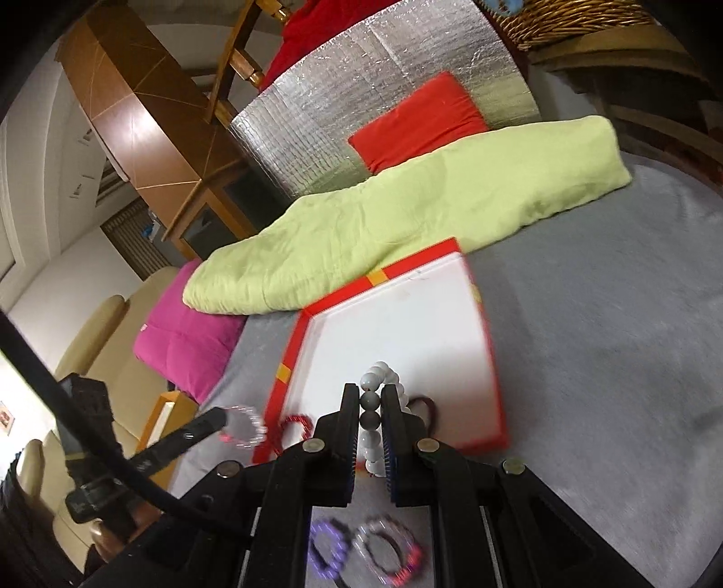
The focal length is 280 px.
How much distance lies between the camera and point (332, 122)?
0.77m

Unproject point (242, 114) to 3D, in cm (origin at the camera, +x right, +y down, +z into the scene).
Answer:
(-46.4, -76.3, 75.6)

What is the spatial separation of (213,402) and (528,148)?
68.5 centimetres

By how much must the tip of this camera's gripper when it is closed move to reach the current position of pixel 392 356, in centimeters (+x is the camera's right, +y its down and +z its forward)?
(2.7, 0.3, 16.2)

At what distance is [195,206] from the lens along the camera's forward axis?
2.795ft

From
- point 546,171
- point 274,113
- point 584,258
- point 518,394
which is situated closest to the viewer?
point 518,394

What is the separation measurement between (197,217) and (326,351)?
36.16 inches

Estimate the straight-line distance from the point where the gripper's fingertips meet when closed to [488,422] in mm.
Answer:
111

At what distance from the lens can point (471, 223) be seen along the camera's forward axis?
0.34 meters

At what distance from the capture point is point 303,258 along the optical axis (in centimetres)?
45.5

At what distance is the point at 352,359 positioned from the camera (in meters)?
0.33

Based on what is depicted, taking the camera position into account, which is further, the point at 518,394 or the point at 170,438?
the point at 518,394

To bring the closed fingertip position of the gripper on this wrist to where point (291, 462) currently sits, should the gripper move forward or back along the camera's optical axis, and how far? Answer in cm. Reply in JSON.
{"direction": "back", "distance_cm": 6.1}

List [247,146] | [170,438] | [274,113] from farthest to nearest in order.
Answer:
[247,146] → [274,113] → [170,438]

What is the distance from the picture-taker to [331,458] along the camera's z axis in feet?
0.25

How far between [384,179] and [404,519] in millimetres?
626

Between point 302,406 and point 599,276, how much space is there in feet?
1.19

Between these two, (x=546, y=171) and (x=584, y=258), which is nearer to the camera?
(x=584, y=258)

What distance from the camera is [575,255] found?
0.23 meters

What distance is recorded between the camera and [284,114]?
2.473ft

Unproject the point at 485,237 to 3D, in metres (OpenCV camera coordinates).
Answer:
(0.155, -0.106, 0.329)

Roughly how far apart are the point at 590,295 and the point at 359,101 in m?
0.88

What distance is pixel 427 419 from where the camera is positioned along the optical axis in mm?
213

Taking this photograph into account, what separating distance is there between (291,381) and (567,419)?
329 mm

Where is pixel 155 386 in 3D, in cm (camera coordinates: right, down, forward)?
(-63.2, 20.3, 63.7)

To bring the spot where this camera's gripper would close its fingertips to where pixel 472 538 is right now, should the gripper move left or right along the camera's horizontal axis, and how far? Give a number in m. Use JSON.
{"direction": "right", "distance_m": 0.021}

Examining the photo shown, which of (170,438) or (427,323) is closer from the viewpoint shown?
(170,438)
